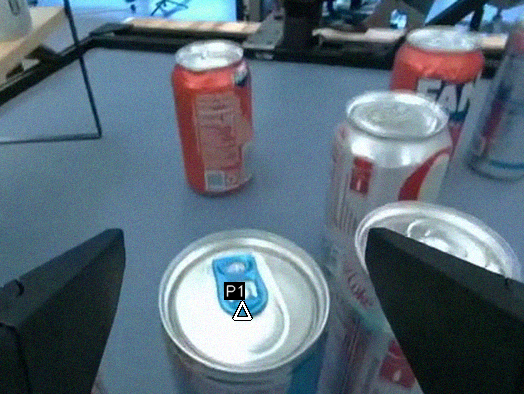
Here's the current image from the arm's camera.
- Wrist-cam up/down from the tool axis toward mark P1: Down
